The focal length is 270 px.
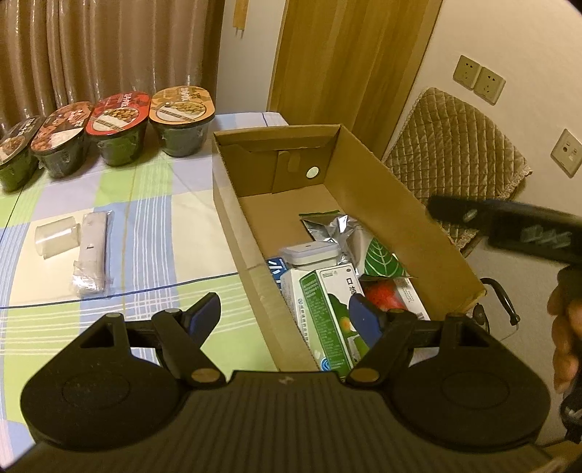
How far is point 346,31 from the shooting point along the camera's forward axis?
1.835ft

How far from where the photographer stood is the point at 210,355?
27.8 centimetres

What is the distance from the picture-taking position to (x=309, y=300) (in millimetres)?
270

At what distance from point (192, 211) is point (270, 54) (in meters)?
0.48

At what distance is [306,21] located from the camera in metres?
0.51

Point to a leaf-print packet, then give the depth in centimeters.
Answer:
(384, 257), 32.2 centimeters

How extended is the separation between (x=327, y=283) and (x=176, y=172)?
355 millimetres

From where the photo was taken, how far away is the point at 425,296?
324 millimetres

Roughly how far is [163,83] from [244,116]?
35.95 inches

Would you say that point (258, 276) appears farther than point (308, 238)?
No

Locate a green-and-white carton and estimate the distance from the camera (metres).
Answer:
(324, 309), 0.254 metres

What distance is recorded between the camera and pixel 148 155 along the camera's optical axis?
1.599 ft

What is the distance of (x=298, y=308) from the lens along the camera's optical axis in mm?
268

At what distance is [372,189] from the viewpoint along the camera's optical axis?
1.269 feet

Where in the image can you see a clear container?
[56, 237]

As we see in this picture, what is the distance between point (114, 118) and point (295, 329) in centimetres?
48.6

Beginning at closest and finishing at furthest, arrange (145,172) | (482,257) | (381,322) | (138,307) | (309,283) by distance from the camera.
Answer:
(381,322) → (309,283) → (138,307) → (145,172) → (482,257)

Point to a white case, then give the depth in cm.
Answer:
(309, 253), 32.2 cm

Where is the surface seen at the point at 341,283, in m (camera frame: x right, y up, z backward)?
(0.057, -0.053, -0.273)

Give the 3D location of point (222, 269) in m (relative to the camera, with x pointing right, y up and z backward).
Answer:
(-0.086, -0.049, -0.357)

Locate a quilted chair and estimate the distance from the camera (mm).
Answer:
(455, 156), 639 mm

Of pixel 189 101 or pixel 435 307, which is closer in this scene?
pixel 435 307

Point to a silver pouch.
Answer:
[331,227]
